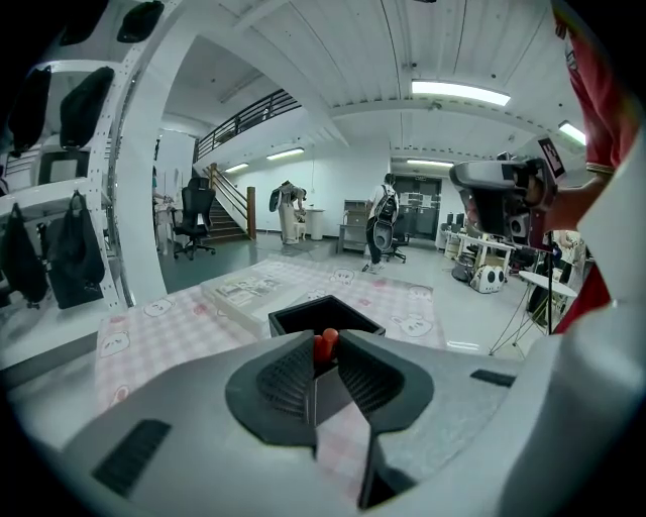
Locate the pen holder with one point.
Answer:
(326, 315)

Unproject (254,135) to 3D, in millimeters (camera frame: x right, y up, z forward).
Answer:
(-1703, 3006, 2984)

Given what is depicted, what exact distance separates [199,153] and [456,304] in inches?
333.48

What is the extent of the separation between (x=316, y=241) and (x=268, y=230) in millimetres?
2035

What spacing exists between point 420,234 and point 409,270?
11.427 ft

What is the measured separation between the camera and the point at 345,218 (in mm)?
3742

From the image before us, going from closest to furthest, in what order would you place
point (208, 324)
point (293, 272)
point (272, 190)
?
point (208, 324) → point (293, 272) → point (272, 190)

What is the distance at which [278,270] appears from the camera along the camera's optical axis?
1.980 ft

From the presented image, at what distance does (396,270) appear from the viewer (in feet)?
9.362

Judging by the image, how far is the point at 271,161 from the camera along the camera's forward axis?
410.9 centimetres

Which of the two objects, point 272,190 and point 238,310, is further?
point 272,190

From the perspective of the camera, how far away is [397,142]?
3088mm

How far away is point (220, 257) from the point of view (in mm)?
1998

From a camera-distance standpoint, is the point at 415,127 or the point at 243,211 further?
the point at 243,211

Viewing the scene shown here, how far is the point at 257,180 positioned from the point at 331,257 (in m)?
3.569

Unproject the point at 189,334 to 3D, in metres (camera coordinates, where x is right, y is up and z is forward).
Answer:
(-0.279, -0.160, 0.236)

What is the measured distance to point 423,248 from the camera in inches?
193.89

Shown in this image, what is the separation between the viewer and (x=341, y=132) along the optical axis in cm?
274.4
